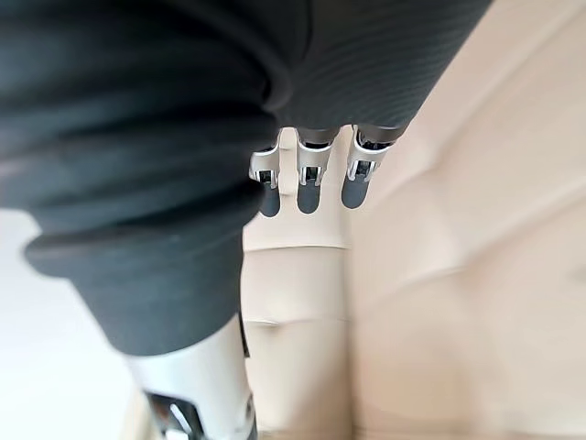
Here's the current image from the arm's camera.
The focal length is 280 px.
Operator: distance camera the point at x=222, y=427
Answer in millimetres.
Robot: 83 millimetres
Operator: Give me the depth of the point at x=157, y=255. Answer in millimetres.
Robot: 58 millimetres
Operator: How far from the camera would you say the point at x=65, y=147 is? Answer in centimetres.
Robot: 4.6 centimetres
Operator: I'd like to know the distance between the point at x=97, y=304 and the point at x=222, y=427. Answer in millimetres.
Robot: 52 millimetres
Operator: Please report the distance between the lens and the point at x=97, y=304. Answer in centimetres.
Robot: 6.4 centimetres
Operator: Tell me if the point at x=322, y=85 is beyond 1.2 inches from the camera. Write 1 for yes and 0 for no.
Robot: 1
